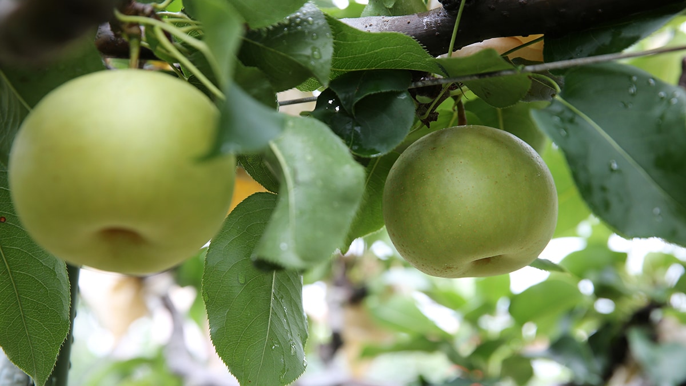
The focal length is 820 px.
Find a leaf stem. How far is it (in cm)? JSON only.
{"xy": [175, 51], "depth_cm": 32.9}
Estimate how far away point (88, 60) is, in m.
0.367
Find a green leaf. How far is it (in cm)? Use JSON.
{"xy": [311, 195], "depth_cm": 30.8}
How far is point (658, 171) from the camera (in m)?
0.368
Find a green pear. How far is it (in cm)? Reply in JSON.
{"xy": [121, 172], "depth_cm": 28.6}
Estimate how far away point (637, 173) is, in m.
0.370
